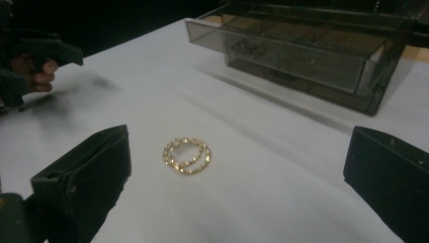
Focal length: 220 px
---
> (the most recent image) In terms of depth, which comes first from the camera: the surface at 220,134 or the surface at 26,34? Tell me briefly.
Should be the surface at 220,134.
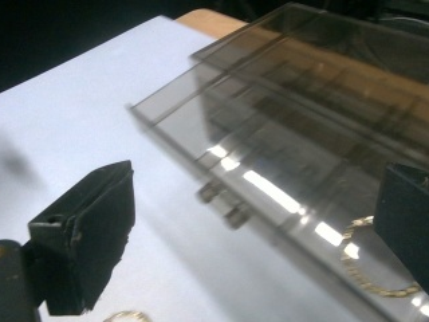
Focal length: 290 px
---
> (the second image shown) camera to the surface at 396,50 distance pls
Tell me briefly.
About 24.4 cm from the camera.
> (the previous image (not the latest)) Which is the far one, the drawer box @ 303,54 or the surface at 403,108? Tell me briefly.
The surface at 403,108 is further away.
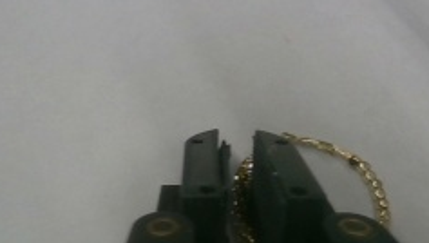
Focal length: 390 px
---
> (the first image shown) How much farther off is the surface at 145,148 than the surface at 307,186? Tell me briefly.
The surface at 145,148 is farther by 6.4 cm.
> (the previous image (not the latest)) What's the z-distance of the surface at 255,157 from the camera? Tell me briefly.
That's 27.7 cm.
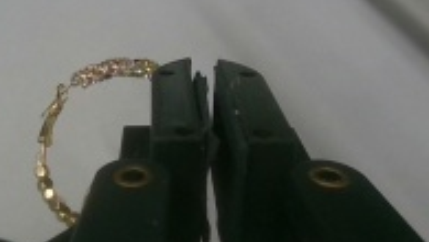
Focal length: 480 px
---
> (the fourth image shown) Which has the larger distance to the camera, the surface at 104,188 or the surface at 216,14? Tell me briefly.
It would be the surface at 216,14.
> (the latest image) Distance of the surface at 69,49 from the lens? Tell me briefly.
The surface at 69,49 sits about 20.8 cm away.
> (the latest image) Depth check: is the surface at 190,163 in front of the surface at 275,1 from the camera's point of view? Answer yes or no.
Yes
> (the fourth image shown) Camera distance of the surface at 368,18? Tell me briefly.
Maybe 22.1 cm.
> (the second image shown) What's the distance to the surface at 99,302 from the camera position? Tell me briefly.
Estimated at 23.2 cm.
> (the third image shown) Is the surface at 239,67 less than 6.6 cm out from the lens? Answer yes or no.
No
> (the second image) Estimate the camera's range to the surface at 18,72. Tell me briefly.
Roughly 49.8 cm.
